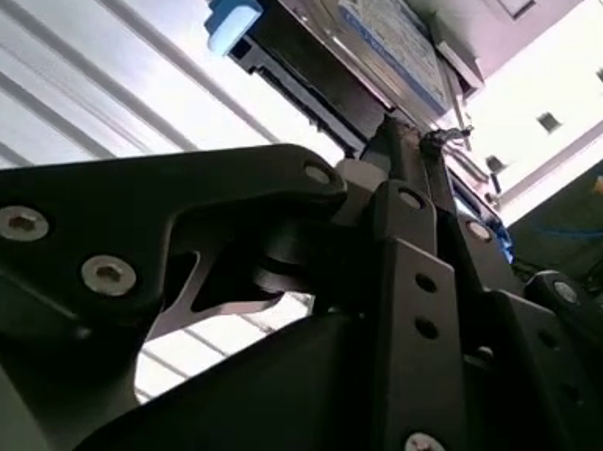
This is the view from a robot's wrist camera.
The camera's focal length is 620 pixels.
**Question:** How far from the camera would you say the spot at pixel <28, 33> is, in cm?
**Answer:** Estimated at 33.1 centimetres.

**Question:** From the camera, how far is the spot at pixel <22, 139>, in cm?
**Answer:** It's about 36.9 centimetres away.

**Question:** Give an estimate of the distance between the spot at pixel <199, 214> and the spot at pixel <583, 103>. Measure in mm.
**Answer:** Straight line: 300 millimetres.

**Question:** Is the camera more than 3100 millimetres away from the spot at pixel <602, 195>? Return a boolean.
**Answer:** false

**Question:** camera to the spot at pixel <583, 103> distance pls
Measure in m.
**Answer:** Approximately 0.331 metres.

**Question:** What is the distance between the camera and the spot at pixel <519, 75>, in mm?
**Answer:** Looks like 324 millimetres.

